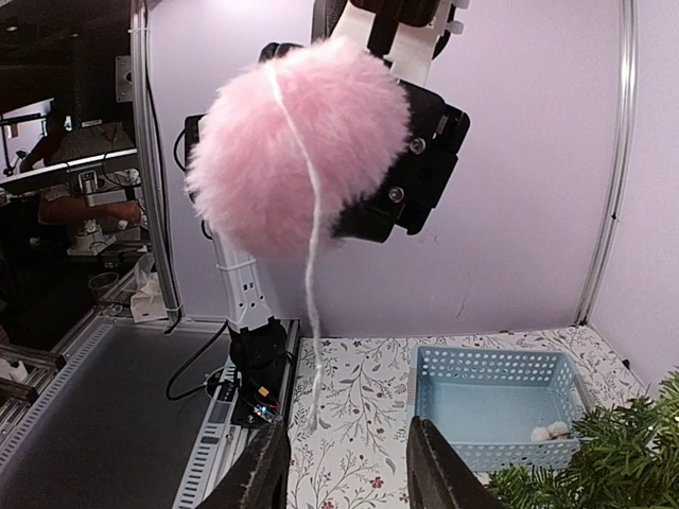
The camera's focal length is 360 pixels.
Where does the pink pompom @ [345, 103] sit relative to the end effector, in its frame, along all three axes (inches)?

Left 0.0 inches, then up 3.3 inches, then forward 0.5 inches.

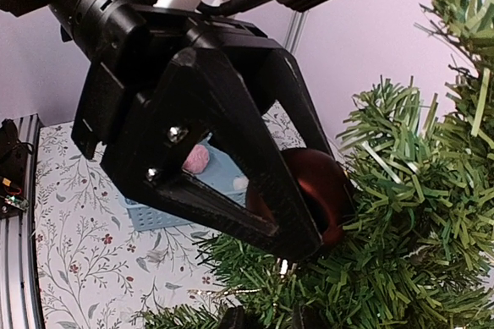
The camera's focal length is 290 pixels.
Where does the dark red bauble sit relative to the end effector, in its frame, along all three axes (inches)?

Right 0.9 inches, then up 1.4 inches, then forward 1.2 inches.

